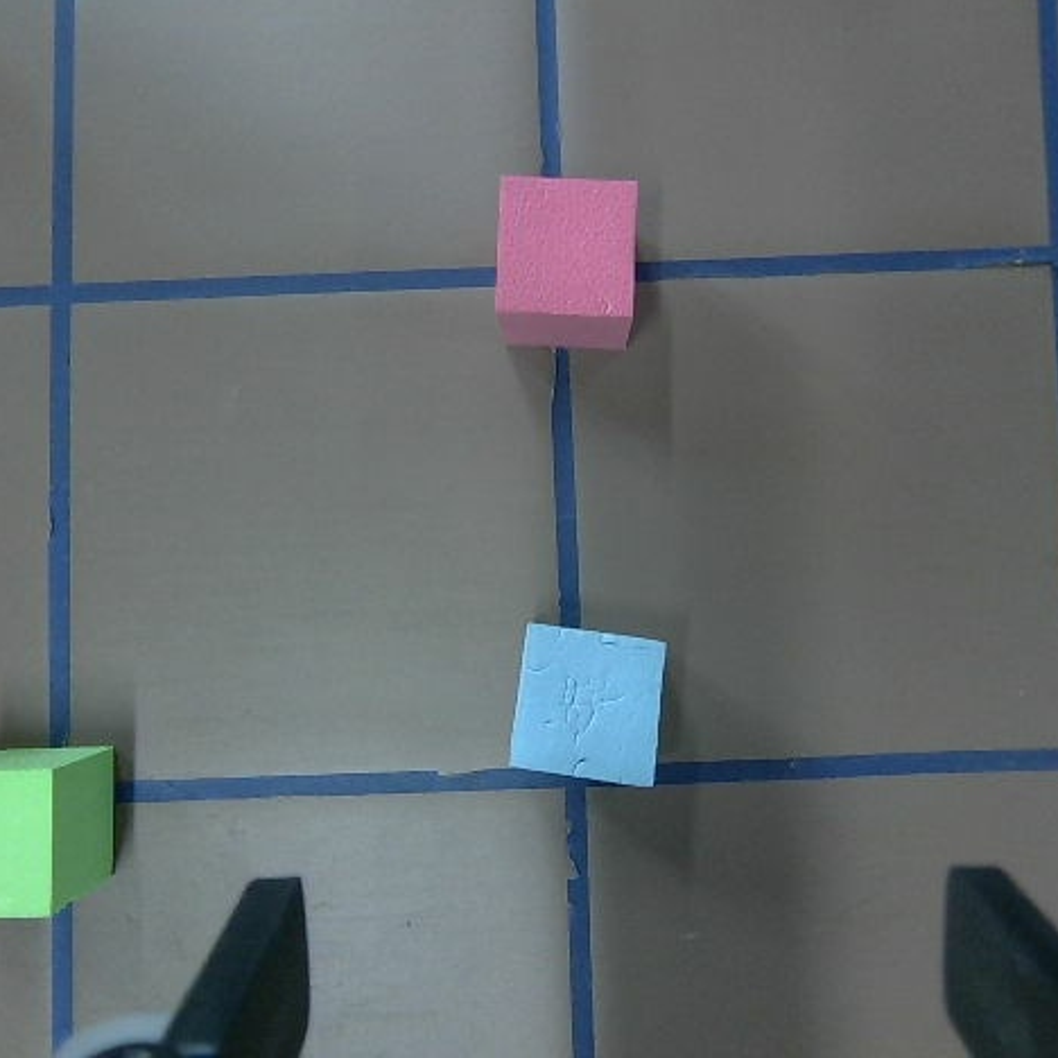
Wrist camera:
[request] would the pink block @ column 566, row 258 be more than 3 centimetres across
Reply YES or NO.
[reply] YES
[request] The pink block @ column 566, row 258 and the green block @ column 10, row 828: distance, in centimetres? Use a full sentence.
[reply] Going straight from the pink block @ column 566, row 258 to the green block @ column 10, row 828 covers 32.9 centimetres.
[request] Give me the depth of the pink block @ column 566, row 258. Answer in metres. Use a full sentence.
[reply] The pink block @ column 566, row 258 is at a depth of 0.444 metres.
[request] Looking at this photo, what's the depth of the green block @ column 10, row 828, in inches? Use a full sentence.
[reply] The estimated depth of the green block @ column 10, row 828 from the camera is 16.8 inches.
